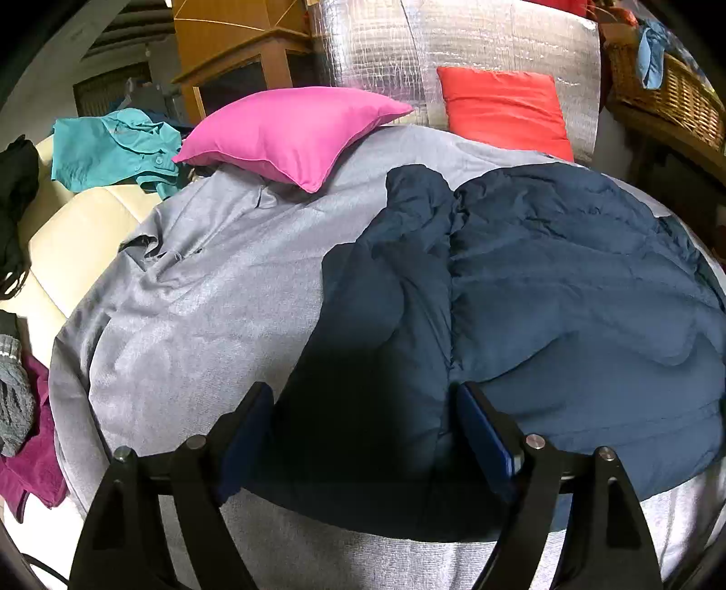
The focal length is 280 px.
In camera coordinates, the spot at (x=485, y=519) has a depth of 0.08 m.
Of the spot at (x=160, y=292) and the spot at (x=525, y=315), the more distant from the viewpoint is the spot at (x=160, y=292).
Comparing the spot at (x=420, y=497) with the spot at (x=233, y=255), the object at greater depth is the spot at (x=233, y=255).
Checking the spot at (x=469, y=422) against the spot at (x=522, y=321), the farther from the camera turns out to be the spot at (x=522, y=321).
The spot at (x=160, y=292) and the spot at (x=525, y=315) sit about 0.42 m from each other.
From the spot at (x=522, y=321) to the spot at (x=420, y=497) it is 0.09 m.
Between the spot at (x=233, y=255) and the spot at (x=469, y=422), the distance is 0.34 m.
